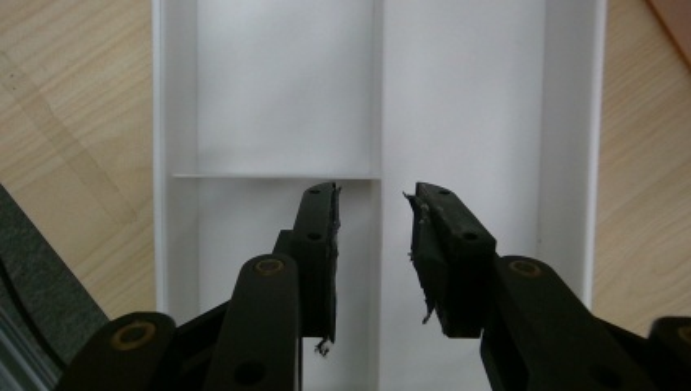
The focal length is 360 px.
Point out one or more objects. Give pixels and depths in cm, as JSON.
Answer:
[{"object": "white divided tray", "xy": [279, 98], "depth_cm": 14.9}]

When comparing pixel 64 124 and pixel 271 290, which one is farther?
pixel 64 124

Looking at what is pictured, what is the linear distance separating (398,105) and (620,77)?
100mm

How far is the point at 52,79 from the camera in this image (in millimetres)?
145

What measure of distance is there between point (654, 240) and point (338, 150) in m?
0.150

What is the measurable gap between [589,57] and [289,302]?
14.6 cm

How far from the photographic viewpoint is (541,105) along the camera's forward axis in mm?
155

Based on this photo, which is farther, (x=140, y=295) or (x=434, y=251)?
(x=140, y=295)

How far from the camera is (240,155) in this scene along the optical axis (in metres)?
0.150

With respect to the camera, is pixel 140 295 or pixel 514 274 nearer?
pixel 514 274

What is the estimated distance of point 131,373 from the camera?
0.050 meters

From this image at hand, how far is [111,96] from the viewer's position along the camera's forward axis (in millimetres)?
147

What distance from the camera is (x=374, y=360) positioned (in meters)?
0.156

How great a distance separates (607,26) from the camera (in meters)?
0.154

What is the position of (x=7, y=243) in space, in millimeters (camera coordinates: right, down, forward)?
(-762, 108, 792)

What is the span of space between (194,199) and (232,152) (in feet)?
0.082

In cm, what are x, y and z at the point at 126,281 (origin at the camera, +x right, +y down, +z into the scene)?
(-9.5, 3.7, 15.3)

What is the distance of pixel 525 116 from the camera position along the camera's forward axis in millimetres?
155
